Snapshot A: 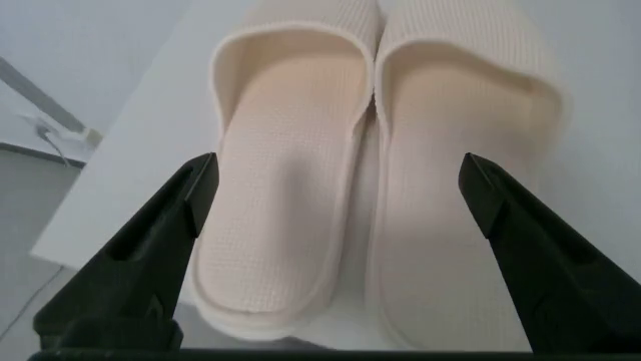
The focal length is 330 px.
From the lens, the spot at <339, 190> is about 18.5 cm away.
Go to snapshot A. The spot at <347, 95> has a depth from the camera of 21.5 cm.
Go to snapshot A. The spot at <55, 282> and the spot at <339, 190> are 118.6 cm apart.
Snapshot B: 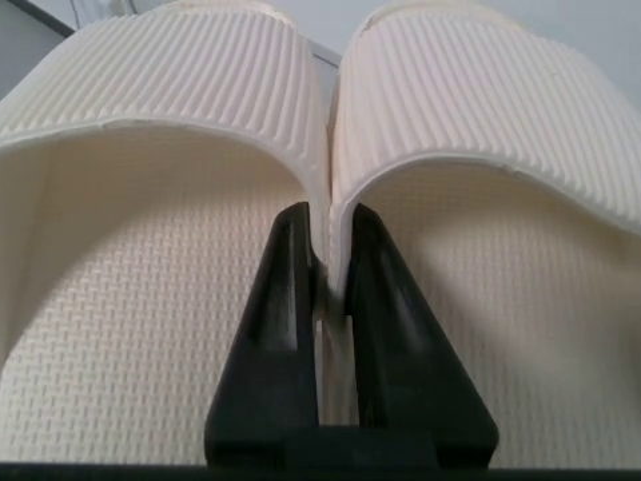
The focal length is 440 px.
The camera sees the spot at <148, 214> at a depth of 22.6 cm.
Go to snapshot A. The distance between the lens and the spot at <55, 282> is 98.7 cm.
